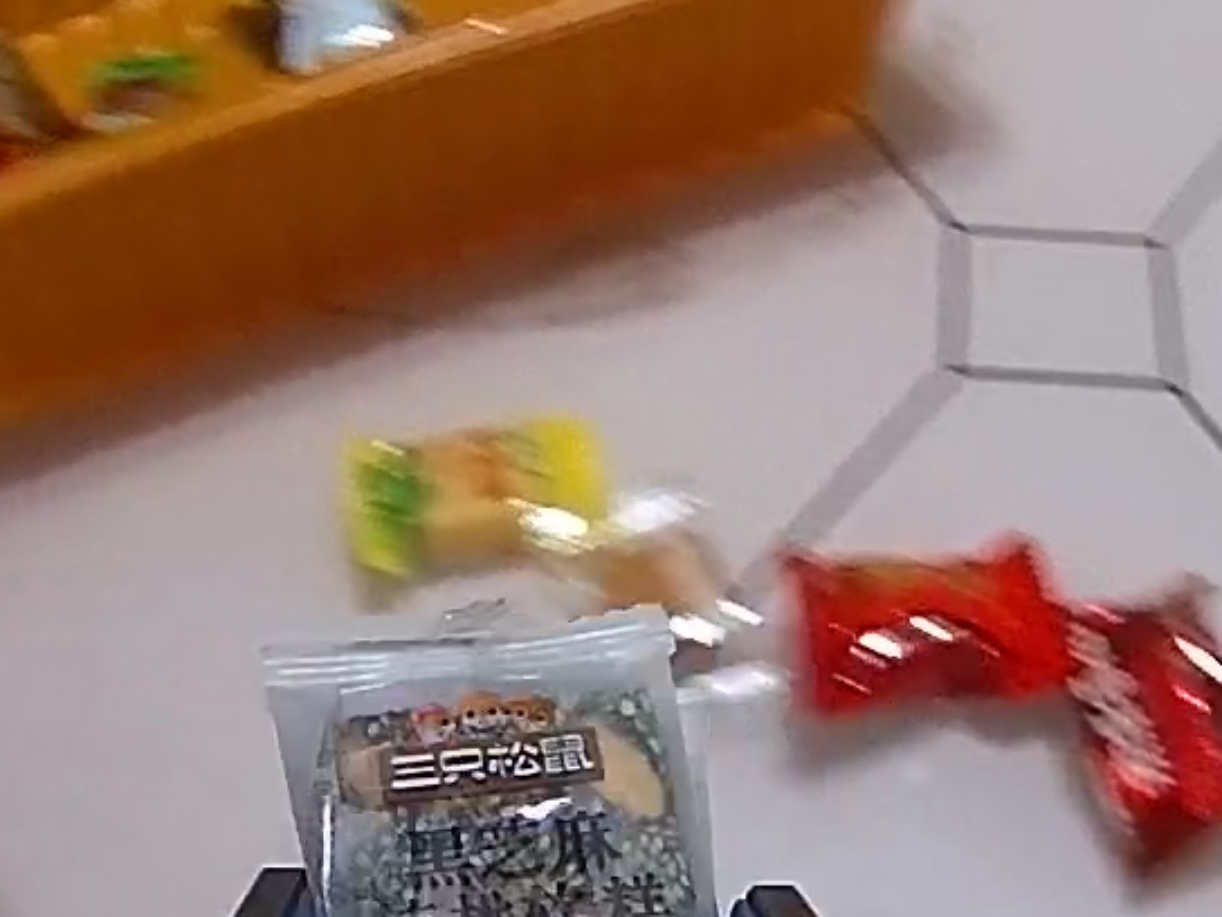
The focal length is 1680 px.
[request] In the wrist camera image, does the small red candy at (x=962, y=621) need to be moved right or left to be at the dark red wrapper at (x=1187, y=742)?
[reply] Right.
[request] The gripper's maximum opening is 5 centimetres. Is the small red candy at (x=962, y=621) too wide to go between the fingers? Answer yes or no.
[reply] No.
